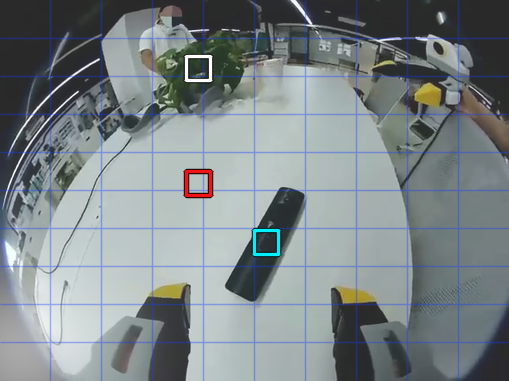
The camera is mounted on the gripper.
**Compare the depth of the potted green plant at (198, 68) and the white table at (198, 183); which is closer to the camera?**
white table

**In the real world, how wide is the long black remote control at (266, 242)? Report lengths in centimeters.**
3.9

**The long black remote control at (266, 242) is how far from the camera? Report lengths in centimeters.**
18.4

